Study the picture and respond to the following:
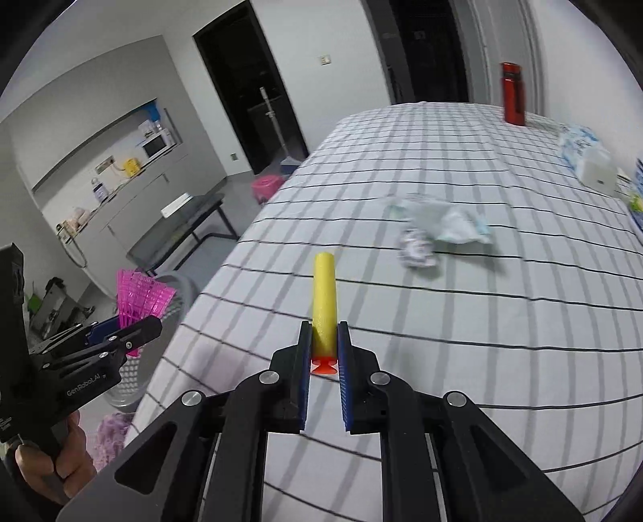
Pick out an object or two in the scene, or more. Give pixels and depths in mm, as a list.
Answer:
- checked tablecloth (442, 361): 153 mm
- crumpled paper ball (415, 250): 206 mm
- yellow foam dart (324, 297): 127 mm
- shuttlecock (139, 298): 155 mm
- crumpled wrapper (446, 222): 198 mm

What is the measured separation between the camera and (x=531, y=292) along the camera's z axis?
0.516 ft

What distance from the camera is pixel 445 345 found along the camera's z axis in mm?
160

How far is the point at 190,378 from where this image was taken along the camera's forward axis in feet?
0.654

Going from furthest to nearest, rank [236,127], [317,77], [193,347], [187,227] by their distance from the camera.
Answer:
1. [236,127]
2. [317,77]
3. [187,227]
4. [193,347]

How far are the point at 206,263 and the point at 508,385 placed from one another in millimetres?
1906

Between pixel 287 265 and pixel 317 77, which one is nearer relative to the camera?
pixel 287 265

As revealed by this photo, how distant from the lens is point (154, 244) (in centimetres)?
128.9

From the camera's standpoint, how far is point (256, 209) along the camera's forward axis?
207.7cm

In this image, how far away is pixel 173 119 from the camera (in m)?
2.007

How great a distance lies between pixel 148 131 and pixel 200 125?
67.3 centimetres

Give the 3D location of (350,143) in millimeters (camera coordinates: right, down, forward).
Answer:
(62, -290, 497)

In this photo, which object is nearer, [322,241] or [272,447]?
[272,447]

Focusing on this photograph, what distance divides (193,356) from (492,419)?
26.3 cm

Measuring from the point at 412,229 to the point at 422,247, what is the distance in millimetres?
21

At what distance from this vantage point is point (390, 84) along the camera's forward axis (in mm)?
1616

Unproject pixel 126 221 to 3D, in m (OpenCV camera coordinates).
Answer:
(-1.900, -0.508, 1.802)

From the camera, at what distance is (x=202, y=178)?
256.3cm
